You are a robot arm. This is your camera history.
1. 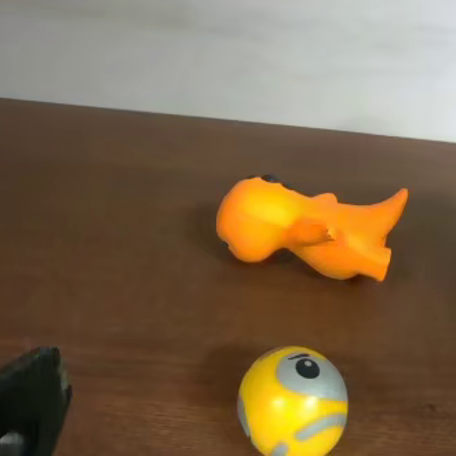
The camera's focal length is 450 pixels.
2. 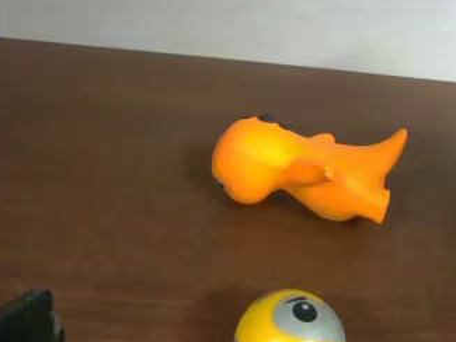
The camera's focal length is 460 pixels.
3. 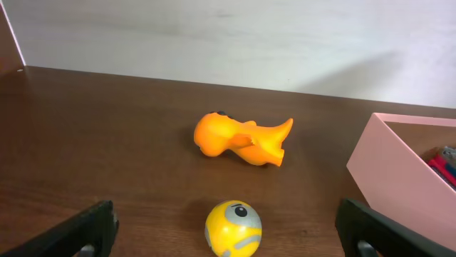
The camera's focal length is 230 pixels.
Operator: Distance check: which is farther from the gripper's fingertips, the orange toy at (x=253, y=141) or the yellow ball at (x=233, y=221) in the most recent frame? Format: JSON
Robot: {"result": "orange toy"}
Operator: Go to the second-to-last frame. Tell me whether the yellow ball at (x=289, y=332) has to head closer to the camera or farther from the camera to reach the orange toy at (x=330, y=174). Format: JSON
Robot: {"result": "farther"}
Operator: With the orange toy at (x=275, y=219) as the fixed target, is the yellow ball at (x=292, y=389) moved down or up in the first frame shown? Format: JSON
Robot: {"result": "up"}
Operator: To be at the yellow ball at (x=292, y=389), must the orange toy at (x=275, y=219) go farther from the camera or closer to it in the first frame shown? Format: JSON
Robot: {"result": "closer"}
